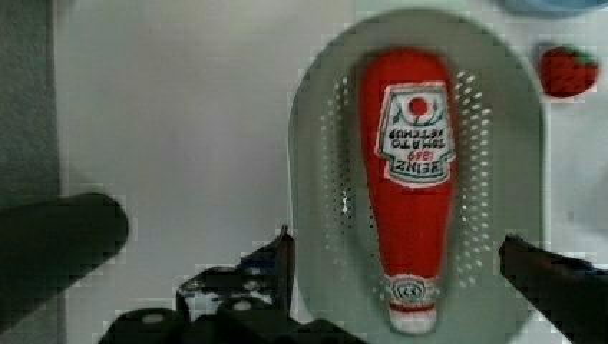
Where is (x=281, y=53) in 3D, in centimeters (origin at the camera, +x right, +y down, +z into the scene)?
(-2.4, -9.6, 37.3)

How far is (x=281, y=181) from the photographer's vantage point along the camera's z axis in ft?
1.214

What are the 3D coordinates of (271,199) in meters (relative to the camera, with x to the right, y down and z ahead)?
(-0.033, 0.027, 0.368)

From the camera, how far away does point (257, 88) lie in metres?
0.372

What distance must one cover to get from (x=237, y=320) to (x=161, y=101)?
1.006 ft

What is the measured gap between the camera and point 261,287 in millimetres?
114

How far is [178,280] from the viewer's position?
356 millimetres

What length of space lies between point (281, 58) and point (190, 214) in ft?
0.494

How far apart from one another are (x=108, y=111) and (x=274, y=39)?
0.149 metres

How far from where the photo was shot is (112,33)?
364 millimetres

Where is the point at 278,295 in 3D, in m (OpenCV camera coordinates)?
(-0.008, 0.033, 0.112)

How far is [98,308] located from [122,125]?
0.480 ft

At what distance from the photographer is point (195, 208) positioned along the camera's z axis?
1.187ft

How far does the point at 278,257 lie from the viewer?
0.132 m

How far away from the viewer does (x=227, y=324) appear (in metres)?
0.097

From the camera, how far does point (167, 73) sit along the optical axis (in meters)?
0.368

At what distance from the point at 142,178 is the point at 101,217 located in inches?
1.71
